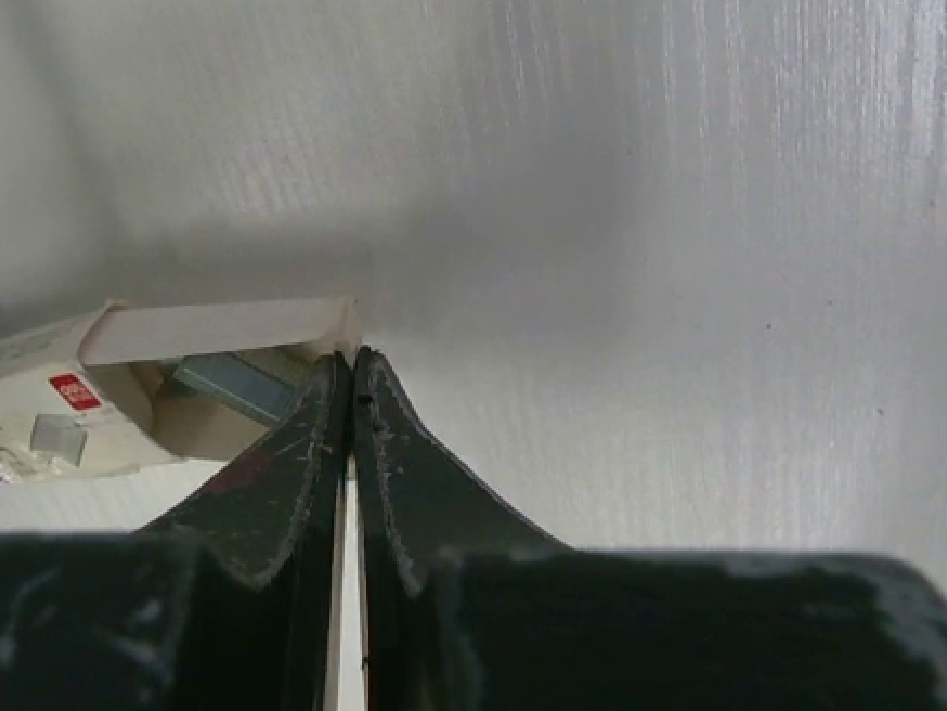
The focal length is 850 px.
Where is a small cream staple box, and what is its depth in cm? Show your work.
Pixel: (55, 399)
Edge pixels: (134, 308), (151, 465)
Apparent size = sqrt((151 - 134)^2 + (465 - 308)^2) = 158 px
Real size: about 3.1 cm
Distance from the camera = focal length * real size / apparent size = 850 * 3.1 / 158 = 16.7 cm
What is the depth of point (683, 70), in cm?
11.9
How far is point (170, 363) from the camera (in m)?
0.16
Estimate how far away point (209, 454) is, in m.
0.16
